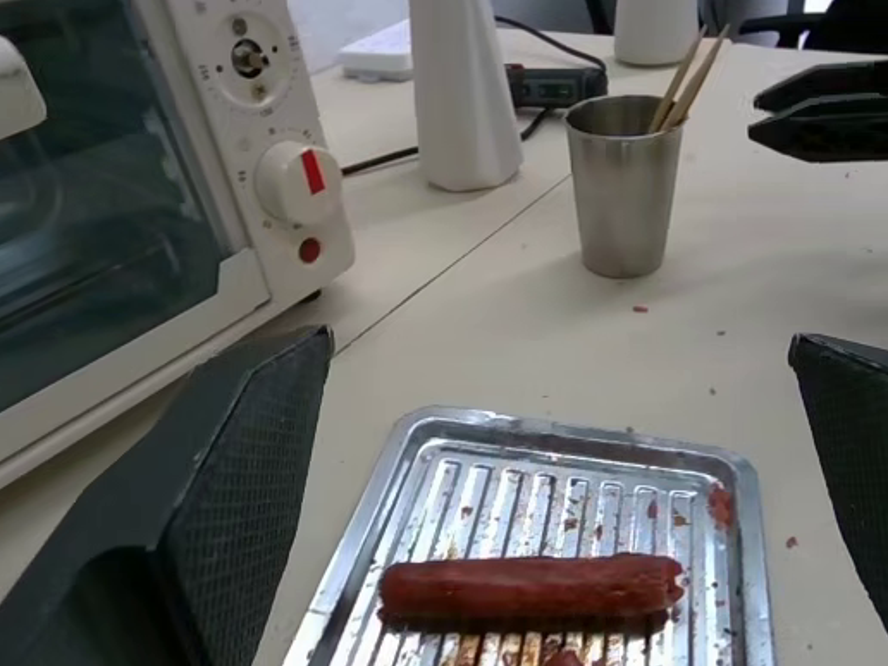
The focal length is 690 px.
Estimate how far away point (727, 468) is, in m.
0.25
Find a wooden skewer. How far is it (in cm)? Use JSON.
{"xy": [656, 119], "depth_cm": 36.6}
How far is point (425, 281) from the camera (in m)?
0.40
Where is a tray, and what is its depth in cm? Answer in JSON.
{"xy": [472, 482], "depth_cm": 26.7}
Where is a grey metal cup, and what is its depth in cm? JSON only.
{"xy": [622, 164], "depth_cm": 34.7}
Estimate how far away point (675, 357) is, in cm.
32.3
